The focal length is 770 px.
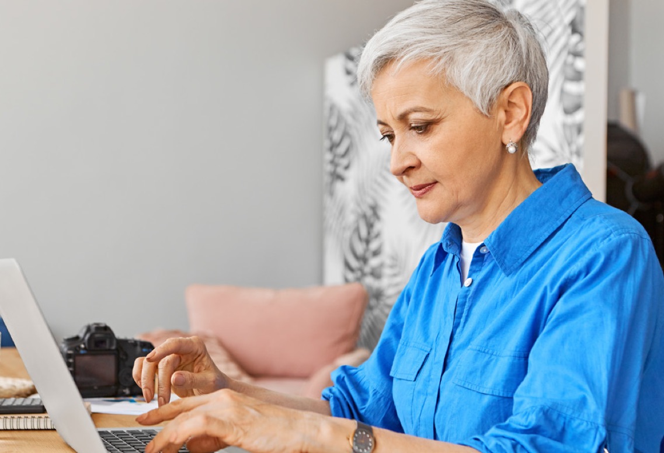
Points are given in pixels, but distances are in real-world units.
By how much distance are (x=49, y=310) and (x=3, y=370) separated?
199cm

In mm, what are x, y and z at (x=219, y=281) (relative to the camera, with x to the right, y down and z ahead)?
(-585, 288, 4000)

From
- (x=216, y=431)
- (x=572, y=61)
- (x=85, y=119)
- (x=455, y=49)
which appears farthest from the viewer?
(x=85, y=119)

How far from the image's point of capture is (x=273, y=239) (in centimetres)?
411

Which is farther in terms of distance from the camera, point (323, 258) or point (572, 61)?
point (323, 258)

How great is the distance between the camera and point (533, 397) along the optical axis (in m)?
0.93

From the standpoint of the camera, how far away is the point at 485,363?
1101mm

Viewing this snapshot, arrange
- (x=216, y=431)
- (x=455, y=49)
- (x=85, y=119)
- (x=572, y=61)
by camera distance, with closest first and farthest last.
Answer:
1. (x=216, y=431)
2. (x=455, y=49)
3. (x=572, y=61)
4. (x=85, y=119)

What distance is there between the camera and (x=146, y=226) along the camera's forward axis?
152 inches

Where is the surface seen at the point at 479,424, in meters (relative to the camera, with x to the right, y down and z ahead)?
(0.21, 0.28, 1.09)

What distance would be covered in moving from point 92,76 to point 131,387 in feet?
8.24

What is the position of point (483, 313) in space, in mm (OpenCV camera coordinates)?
(227, 131, 1148)

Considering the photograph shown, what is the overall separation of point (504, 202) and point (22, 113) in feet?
9.87

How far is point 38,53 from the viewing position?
11.9 feet

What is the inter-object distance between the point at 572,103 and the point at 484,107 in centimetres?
146

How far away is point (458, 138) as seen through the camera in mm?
1149

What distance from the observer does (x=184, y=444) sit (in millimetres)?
1066

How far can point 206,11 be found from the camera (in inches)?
154

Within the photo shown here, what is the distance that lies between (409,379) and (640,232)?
444mm

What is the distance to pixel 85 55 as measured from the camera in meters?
3.70

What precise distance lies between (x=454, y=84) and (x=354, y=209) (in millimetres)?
2770

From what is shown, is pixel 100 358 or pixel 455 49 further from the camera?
pixel 100 358

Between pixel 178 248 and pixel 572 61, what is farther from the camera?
pixel 178 248
